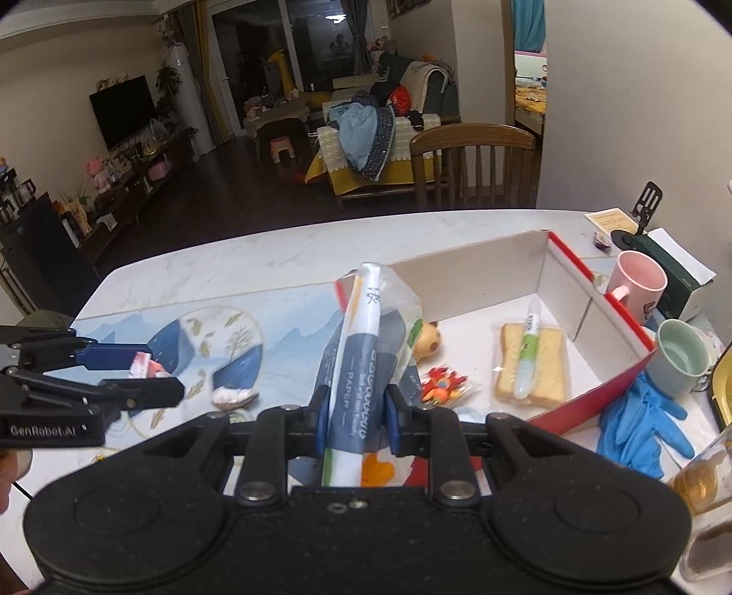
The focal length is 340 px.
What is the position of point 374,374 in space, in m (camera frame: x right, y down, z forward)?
(0.005, 0.021, 0.113)

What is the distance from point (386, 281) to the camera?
129 mm

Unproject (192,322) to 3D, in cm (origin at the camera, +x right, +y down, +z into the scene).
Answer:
(-27.5, 1.6, 51.4)

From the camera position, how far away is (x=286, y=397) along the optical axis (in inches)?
15.51

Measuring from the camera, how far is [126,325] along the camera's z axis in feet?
1.774

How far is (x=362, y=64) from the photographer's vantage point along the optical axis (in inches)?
145.35

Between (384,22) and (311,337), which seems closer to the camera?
(311,337)

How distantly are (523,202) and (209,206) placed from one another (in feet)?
8.117

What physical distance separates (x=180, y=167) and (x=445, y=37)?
10.945 ft

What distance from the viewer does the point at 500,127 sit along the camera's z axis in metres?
0.934

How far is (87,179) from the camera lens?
2221mm

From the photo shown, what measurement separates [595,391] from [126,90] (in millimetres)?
4404

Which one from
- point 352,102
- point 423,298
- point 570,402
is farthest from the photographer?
point 352,102

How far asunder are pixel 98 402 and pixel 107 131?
12.552ft

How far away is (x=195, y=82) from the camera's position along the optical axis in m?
3.402

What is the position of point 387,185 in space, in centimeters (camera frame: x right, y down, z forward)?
(16.3, -76.2, 195.3)

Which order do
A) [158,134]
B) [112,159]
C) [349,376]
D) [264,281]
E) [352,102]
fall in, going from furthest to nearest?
1. [158,134]
2. [112,159]
3. [352,102]
4. [264,281]
5. [349,376]

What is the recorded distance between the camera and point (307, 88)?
391.9 cm

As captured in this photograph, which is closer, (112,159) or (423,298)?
(423,298)

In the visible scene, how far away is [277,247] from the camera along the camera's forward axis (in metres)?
0.622

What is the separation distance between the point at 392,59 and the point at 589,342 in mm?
3407

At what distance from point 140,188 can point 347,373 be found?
12.012 feet

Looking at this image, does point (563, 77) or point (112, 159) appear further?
point (112, 159)
